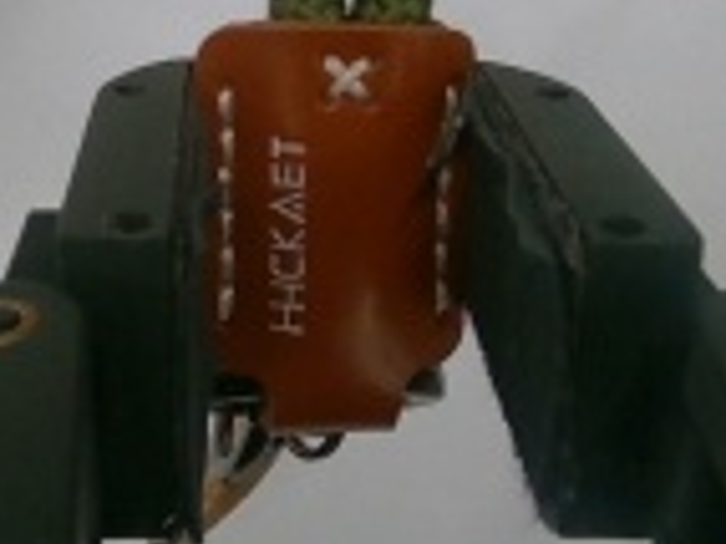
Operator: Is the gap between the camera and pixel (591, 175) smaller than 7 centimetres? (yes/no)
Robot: No.
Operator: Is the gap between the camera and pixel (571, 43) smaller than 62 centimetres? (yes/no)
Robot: Yes.
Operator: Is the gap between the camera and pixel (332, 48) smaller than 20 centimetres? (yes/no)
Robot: Yes.
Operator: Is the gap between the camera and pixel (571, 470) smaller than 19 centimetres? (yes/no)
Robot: Yes.
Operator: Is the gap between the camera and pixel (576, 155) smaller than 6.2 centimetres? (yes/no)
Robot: No.
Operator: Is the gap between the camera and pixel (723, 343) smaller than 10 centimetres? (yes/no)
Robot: Yes.
